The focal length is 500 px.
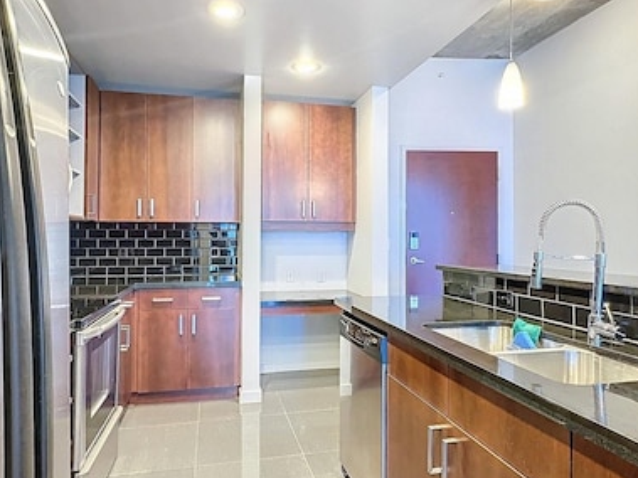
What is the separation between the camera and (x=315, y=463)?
276cm

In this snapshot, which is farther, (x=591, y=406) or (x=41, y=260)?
(x=591, y=406)

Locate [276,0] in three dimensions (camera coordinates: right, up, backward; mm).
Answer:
(-217, 1221, -2545)

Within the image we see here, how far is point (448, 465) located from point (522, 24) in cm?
389

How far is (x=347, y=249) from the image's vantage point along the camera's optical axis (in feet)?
15.3

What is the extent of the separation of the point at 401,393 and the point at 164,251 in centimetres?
296

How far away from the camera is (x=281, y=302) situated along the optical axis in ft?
13.2

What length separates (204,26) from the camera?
112 inches

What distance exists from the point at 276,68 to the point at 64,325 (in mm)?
2794

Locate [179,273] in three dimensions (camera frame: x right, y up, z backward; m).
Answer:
(-1.21, -0.30, -4.27)

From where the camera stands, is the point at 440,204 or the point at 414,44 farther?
the point at 440,204

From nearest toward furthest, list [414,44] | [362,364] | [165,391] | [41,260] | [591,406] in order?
1. [41,260]
2. [591,406]
3. [362,364]
4. [414,44]
5. [165,391]

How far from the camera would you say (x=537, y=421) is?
43.6 inches

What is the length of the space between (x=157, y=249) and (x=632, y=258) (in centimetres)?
374

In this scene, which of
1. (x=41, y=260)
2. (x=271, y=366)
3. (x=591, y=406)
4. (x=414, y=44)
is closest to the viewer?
(x=41, y=260)

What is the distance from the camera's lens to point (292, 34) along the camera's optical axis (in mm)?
2981

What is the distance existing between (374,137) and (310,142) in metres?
0.56

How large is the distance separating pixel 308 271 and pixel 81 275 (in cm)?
193

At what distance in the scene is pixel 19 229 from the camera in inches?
24.6

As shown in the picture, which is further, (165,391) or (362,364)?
(165,391)

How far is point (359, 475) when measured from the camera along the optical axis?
2284mm

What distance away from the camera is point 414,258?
4671 mm

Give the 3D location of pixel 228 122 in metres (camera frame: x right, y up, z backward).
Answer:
(-0.76, 0.97, -4.12)
